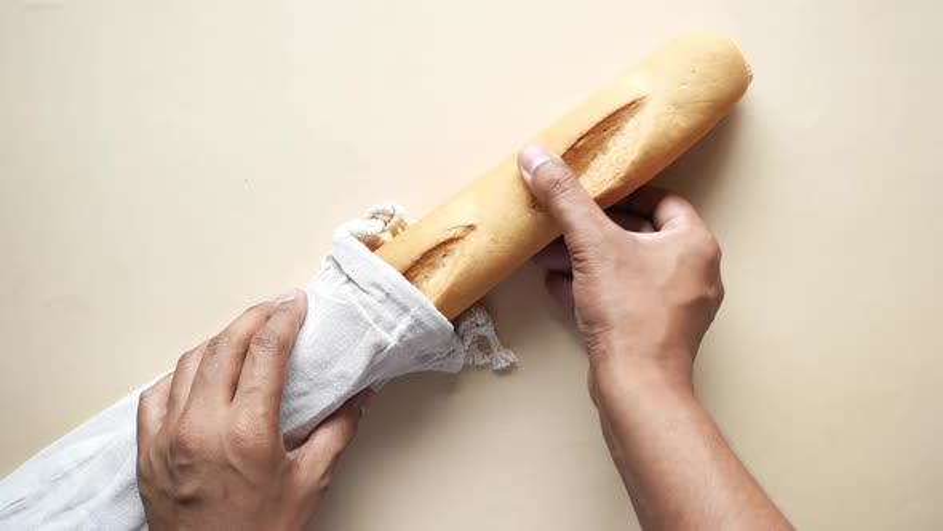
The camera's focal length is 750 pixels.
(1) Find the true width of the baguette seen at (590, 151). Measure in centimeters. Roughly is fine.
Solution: 5 cm.
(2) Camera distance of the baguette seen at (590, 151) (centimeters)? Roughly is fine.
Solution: 41 cm.
